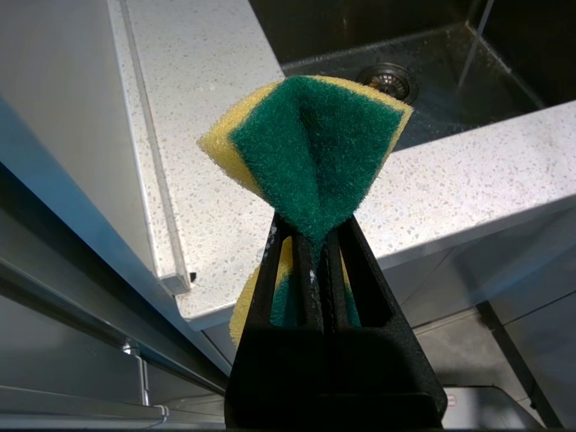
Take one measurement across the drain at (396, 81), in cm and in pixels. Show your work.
Physical size ≈ 10.9 cm
Endpoints: (365, 68), (416, 90)
Size in pixels = √((416 - 365)² + (90 - 68)²) = 56 px
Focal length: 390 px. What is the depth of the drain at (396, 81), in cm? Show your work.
Distance = focal length · physical size / size in pixels = 390 · 10.9 / 56 = 75.9 cm
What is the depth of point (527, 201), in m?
0.361
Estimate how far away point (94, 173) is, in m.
0.210
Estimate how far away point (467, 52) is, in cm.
78.3
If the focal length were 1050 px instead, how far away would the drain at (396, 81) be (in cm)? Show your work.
Distance = focal length · physical size / size in pixels = 1050 · 10.9 / 56 = 204.4 cm
